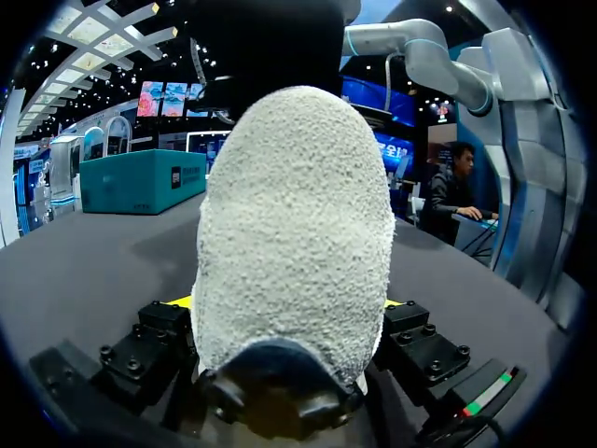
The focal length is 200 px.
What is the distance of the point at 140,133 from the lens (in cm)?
352.4

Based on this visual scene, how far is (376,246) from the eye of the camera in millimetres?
55

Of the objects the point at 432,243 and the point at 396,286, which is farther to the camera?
the point at 432,243

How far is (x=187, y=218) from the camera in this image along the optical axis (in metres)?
0.353

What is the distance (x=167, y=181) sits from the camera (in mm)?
388

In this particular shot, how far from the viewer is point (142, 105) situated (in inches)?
127.90

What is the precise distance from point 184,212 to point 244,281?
0.411 meters

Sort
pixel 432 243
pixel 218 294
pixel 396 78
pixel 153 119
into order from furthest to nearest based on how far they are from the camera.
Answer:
pixel 153 119, pixel 396 78, pixel 432 243, pixel 218 294

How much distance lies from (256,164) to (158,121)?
5549 mm

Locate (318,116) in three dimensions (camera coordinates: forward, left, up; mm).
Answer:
(56, -8, 34)

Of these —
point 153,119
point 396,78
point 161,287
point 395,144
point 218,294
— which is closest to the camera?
point 218,294

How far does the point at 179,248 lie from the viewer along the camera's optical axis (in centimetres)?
22.6

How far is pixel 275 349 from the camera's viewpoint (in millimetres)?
45

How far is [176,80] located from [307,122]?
577.7 centimetres

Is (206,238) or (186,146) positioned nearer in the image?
(206,238)

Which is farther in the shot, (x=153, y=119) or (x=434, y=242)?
(x=153, y=119)

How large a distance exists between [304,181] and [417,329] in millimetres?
74

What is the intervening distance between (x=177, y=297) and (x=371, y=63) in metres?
5.284

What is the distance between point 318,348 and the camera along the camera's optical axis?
4.7cm

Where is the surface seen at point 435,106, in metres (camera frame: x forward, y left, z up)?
(2.853, -3.091, 2.517)

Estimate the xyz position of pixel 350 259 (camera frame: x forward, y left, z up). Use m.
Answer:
(0.052, -0.016, -0.010)

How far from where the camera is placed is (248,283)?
5.0cm

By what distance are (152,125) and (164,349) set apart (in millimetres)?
5584
